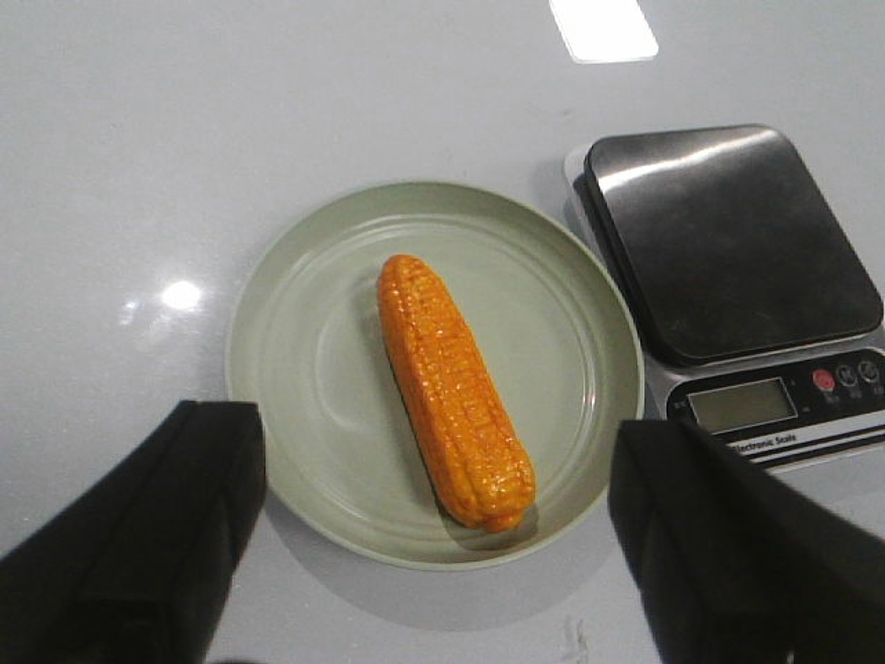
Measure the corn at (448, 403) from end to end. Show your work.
True size ≈ 13.3 cm
Edges: (384, 263), (506, 528)
Apparent size = √((506 - 384)² + (528 - 263)²) = 292 px
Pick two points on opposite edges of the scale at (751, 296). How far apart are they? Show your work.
True size ≈ 19.2 cm
Edges: (680, 131), (805, 463)
Apparent size = √((805 - 680)² + (463 - 131)²) = 355 px
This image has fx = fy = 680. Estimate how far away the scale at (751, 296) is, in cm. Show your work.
Depth = focal length × true size / apparent size = 680 × 19.2 / 355 = 36.8 cm
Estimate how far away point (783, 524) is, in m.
0.08
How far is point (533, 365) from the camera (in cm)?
34.6
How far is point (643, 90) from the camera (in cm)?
46.4
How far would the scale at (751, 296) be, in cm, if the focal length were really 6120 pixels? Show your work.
Depth = focal length × true size / apparent size = 6120 × 19.2 / 355 = 331.0 cm
